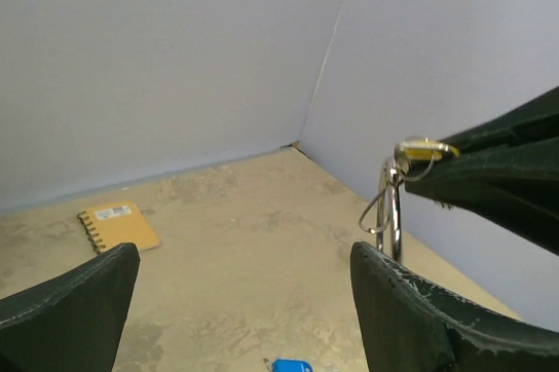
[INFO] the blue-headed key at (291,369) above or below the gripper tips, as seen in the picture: below
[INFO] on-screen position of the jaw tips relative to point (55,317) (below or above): above
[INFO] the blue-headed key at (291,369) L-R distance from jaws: right 3.9 centimetres
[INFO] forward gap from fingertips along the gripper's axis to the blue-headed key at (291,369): 6.9 centimetres
